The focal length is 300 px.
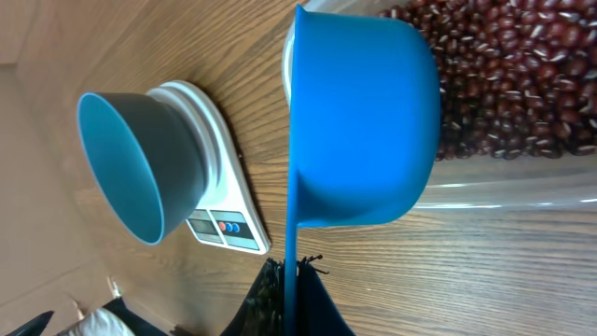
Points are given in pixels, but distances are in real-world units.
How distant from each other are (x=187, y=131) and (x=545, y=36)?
0.28 meters

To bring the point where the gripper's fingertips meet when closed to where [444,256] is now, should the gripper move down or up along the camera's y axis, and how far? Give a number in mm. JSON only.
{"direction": "down", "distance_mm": 34}

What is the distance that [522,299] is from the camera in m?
0.20

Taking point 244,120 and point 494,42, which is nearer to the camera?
point 494,42

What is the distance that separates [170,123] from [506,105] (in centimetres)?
26.9

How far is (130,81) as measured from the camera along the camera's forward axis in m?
0.45

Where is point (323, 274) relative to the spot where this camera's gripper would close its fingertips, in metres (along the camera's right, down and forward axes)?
(0.029, 0.082, 0.230)

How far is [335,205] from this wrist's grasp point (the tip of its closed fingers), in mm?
28

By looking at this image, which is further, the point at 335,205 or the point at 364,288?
the point at 364,288

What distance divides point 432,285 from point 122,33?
47.8cm

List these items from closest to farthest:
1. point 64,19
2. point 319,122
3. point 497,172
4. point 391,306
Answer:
point 319,122 → point 497,172 → point 391,306 → point 64,19

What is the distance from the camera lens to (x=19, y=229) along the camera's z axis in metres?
0.84

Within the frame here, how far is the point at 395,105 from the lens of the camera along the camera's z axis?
0.332ft

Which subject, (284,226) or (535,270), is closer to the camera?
(535,270)

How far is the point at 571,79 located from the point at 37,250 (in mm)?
1166

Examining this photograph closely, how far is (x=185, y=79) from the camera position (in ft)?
1.18

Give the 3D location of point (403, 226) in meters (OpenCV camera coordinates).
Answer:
(0.087, 0.048, 0.243)

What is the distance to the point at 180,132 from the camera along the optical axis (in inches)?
11.74

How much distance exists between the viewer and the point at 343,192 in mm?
104

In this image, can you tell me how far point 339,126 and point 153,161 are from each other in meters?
0.21

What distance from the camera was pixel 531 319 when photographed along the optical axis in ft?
0.68

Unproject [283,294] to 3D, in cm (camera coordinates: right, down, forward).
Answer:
(-0.3, 3.0, 7.0)

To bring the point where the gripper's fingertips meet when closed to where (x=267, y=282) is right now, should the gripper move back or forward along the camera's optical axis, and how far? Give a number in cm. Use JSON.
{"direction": "back", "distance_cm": 2.0}

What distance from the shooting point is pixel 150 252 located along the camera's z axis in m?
0.66

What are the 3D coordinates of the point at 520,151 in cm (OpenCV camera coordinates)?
(10.5, -0.7, 14.0)

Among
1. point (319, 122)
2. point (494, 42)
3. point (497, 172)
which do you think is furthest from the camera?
point (497, 172)

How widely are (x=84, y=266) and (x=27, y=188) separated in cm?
28.7
